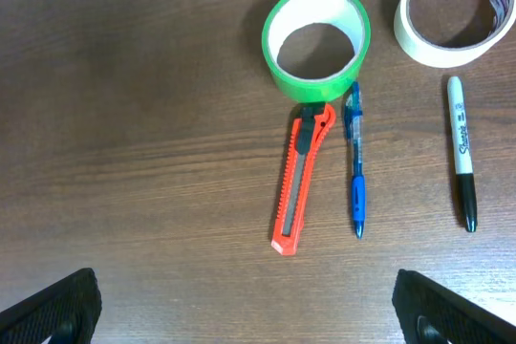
Q1. Turned a quarter turn counterclockwise, would the red plastic utility knife at pixel 314,122 sit above the white tape at pixel 438,56 in the picture?
A1. no

Q2. Cutting a strip off one side of this photo to lose the red plastic utility knife at pixel 314,122 but keep the white tape at pixel 438,56, which side should I cut, left or right?
A2. left

